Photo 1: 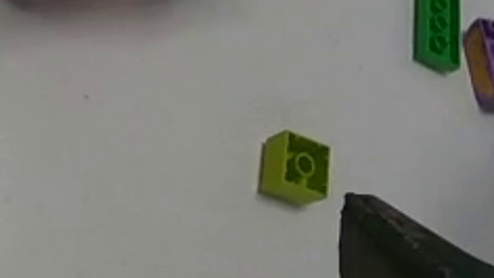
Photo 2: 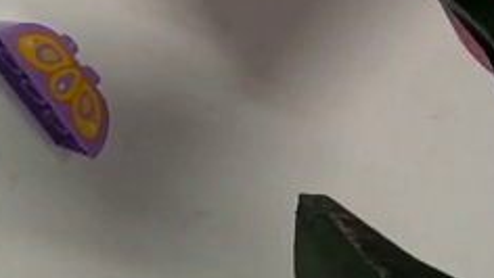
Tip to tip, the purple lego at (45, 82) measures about 6.1 centimeters.
